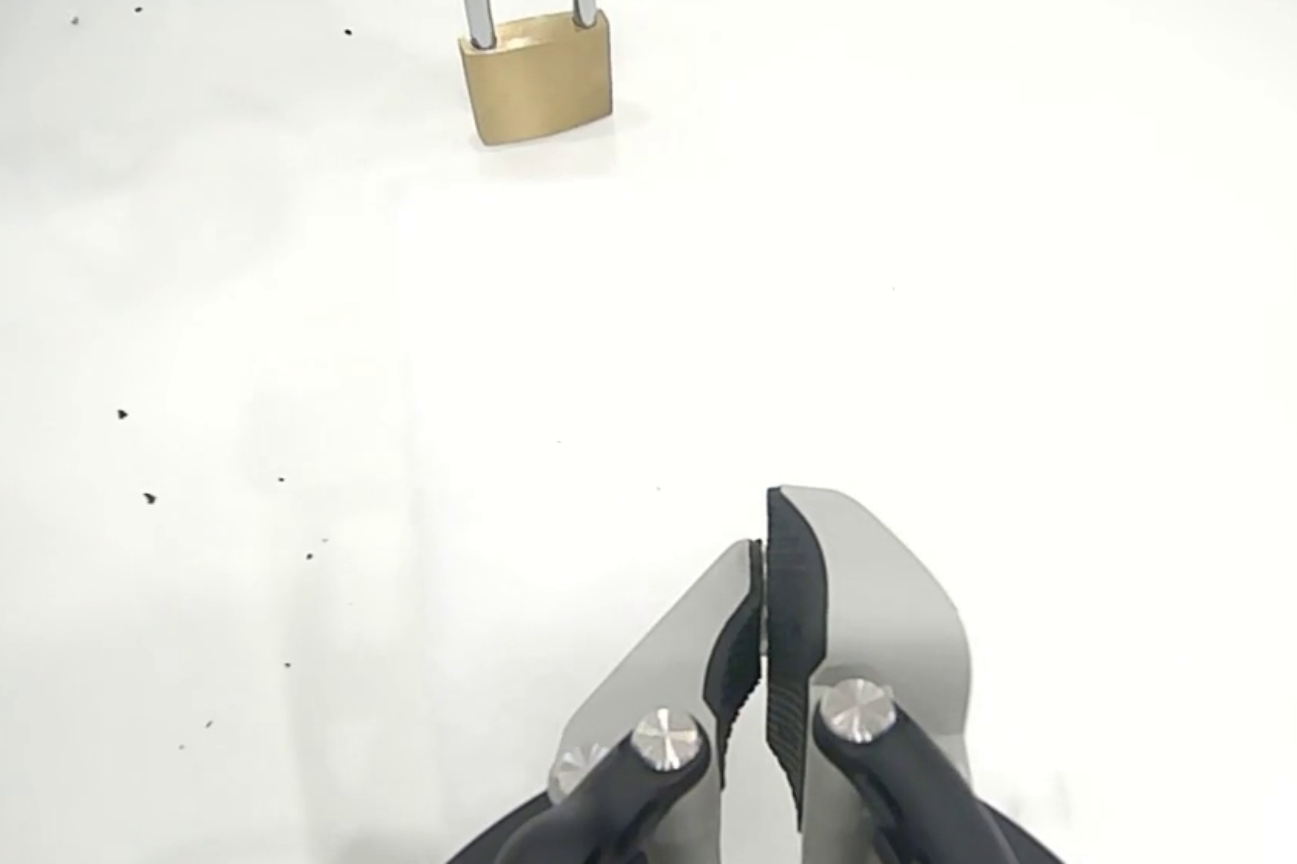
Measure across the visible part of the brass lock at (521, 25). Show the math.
True span ≈ 4.1 cm
Opposite edges: (465, 35), (604, 12)
Span in the image = √((604 − 465)² + (35 − 12)²) = 141 px
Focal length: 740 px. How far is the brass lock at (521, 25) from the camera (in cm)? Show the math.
Distance = focal length × true span ÷ span in the image = 740 × 4.1 ÷ 141 = 21.5 cm
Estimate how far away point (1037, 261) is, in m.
0.248
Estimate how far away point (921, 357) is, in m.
0.226
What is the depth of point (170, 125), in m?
0.222
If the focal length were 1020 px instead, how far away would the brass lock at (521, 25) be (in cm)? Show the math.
Distance = focal length × true span ÷ span in the image = 1020 × 4.1 ÷ 141 = 29.7 cm
